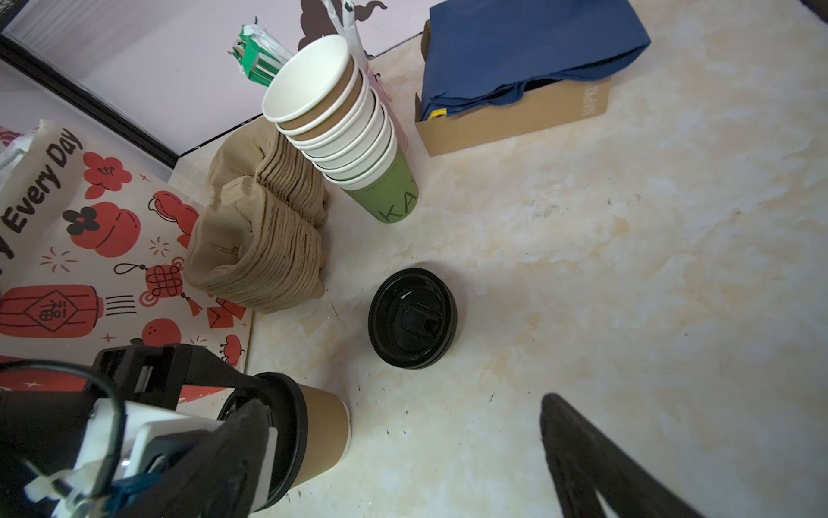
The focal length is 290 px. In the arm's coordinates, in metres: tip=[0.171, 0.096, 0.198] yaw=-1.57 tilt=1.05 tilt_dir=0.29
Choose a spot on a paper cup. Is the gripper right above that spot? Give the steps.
Paper cup: at (324, 431)
Where the gripper would land: (504, 423)
Offset right in the picture ≈ -0.143 m
Offset up in the picture ≈ -0.006 m
Picture right, in the arm's axes = (cos(yaw), sin(yaw)) = (cos(-1.57), sin(-1.57)) = (0.001, -1.000)
Picture up, in the arm's axes = (-sin(yaw), cos(yaw)) = (1.000, 0.001)
Move = offset right × picture right + offset up × picture up = -0.143 × (0.001, -1.000) + (-0.006) × (1.000, 0.001) = (-0.006, 0.143) m
New position = tip + move = (0.171, 0.096) + (-0.006, 0.143) = (0.165, 0.239) m
Length of the move = √((-0.006)² + 0.143²) = 0.143 m
Lined up (within 0.02 m)? 0.143 ≥ 0.02, so no
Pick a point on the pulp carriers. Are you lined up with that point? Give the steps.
Pulp carriers: at (259, 241)
Where the gripper would land: (504, 423)
Offset right in the picture ≈ -0.182 m
Offset up in the picture ≈ 0.139 m
Picture right, in the arm's axes = (cos(yaw), sin(yaw)) = (cos(-1.57), sin(-1.57)) = (0.001, -1.000)
Picture up, in the arm's axes = (-sin(yaw), cos(yaw)) = (1.000, 0.001)
Move = offset right × picture right + offset up × picture up = -0.182 × (0.001, -1.000) + 0.139 × (1.000, 0.001) = (0.139, 0.182) m
New position = tip + move = (0.171, 0.096) + (0.139, 0.182) = (0.310, 0.278) m
Length of the move = √(0.139² + 0.182²) = 0.229 m
Lined up (within 0.02 m)? 0.229 ≥ 0.02, so no
